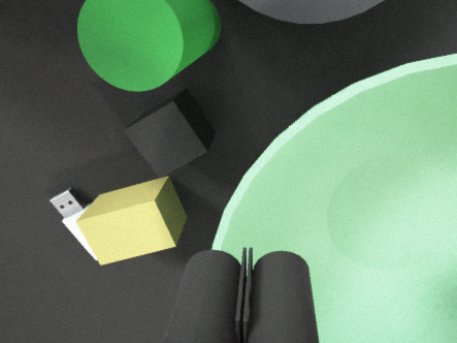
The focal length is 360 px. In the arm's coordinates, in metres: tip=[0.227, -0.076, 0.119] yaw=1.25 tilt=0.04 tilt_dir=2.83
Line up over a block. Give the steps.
Block: at (171, 133)
Spot straight below the gripper: (255, 185)
Gap right in the image ≈ -0.034 m
Gap up in the image ≈ 0.015 m
Image right, in the arm's axes = (cos(yaw), sin(yaw)) = (cos(1.25), sin(1.25)) = (0.315, 0.949)
Image up, in the arm's axes = (-sin(yaw), cos(yaw)) = (-0.949, 0.315)
Move = gap right × image right + gap up × image up = -0.034 × (0.315, 0.949) + 0.015 × (-0.949, 0.315) = (-0.025, -0.028) m
Target = tip + move = (0.227, -0.076) + (-0.025, -0.028) = (0.202, -0.104) m
Length of the move = √((-0.025)² + (-0.028)²) = 0.038 m
Lined up before moving (within 0.02 m)? 0.038 ≥ 0.02, so no
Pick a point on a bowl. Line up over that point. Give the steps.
Bowl: at (445, 222)
Spot straight below the gripper: (255, 185)
Gap right in the image ≈ 0.097 m
Gap up in the image ≈ -0.037 m
Image right, in the arm's axes = (cos(yaw), sin(yaw)) = (cos(1.25), sin(1.25)) = (0.315, 0.949)
Image up, in the arm's axes = (-sin(yaw), cos(yaw)) = (-0.949, 0.315)
Move = gap right × image right + gap up × image up = 0.097 × (0.315, 0.949) + (-0.037) × (-0.949, 0.315) = (0.066, 0.080) m
Target = tip + move = (0.227, -0.076) + (0.066, 0.080) = (0.293, 0.004) m
Length of the move = √(0.066² + 0.080²) = 0.104 m
Lined up before moving (within 0.02 m)? 0.104 ≥ 0.02, so no
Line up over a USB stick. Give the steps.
USB stick: at (71, 212)
Spot straight below the gripper: (255, 185)
Gap right in the image ≈ -0.094 m
Gap up in the image ≈ -0.035 m
Image right, in the arm's axes = (cos(yaw), sin(yaw)) = (cos(1.25), sin(1.25)) = (0.315, 0.949)
Image up, in the arm's axes = (-sin(yaw), cos(yaw)) = (-0.949, 0.315)
Move = gap right × image right + gap up × image up = -0.094 × (0.315, 0.949) + (-0.035) × (-0.949, 0.315) = (0.004, -0.100) m
Target = tip + move = (0.227, -0.076) + (0.004, -0.100) = (0.231, -0.176) m
Length of the move = √(0.004² + (-0.100)²) = 0.100 m
Lined up before moving (within 0.02 m)? 0.100 ≥ 0.02, so no
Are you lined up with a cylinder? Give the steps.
Cylinder: at (144, 33)
Spot straight below the gripper: (255, 185)
Gap right in the image ≈ -0.025 m
Gap up in the image ≈ 0.057 m
Image right, in the arm's axes = (cos(yaw), sin(yaw)) = (cos(1.25), sin(1.25)) = (0.315, 0.949)
Image up, in the arm's axes = (-sin(yaw), cos(yaw)) = (-0.949, 0.315)
Move = gap right × image right + gap up × image up = -0.025 × (0.315, 0.949) + 0.057 × (-0.949, 0.315) = (-0.062, -0.006) m
Target = tip + move = (0.227, -0.076) + (-0.062, -0.006) = (0.165, -0.082) m
Length of the move = √((-0.062)² + (-0.006)²) = 0.062 m
Lined up (within 0.02 m)? 0.062 ≥ 0.02, so no
